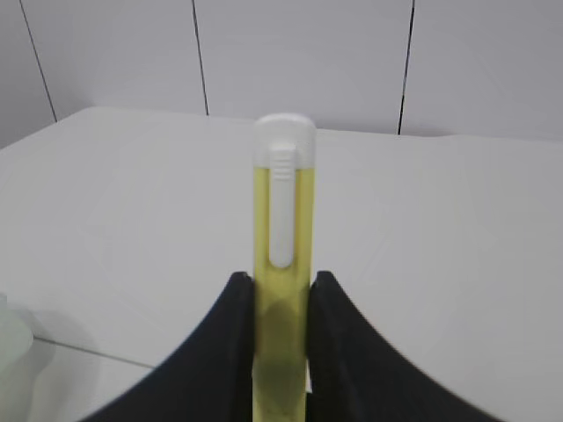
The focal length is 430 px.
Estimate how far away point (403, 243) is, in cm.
52.0
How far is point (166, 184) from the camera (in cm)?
67.9
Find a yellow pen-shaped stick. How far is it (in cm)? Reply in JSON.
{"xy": [284, 147], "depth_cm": 10.3}
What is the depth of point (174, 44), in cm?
90.8
